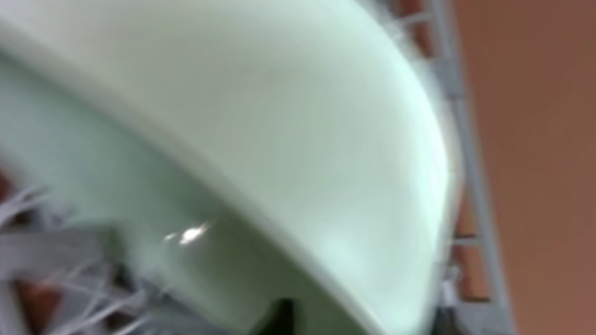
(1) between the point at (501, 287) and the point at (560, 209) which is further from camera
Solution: The point at (560, 209).
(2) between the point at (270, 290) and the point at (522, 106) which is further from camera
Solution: The point at (522, 106).
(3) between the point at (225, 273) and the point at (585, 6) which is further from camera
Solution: The point at (585, 6).
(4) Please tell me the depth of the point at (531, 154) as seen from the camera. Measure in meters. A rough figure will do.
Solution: 0.46m.
